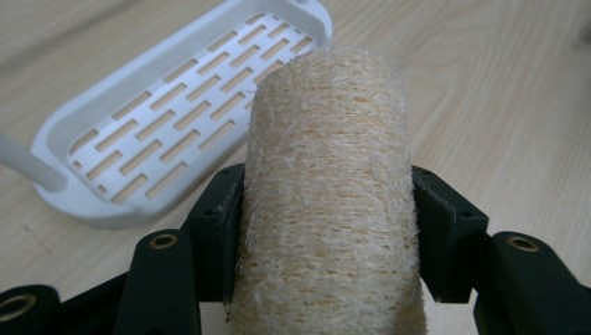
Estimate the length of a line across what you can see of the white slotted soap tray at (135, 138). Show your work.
True span ≈ 16.0 cm
Edge pixels: (48, 201), (329, 20)
Span in pixels = √((329 - 48)² + (201 - 20)²) = 334 px
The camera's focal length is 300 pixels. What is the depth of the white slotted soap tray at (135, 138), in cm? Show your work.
Depth = focal length × true span / span in pixels = 300 × 16.0 / 334 = 14.4 cm
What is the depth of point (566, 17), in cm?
21.9
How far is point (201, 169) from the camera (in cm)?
13.9
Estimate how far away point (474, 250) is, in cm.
6.6
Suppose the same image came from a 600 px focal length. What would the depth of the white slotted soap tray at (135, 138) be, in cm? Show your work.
Depth = focal length × true span / span in pixels = 600 × 16.0 / 334 = 28.7 cm
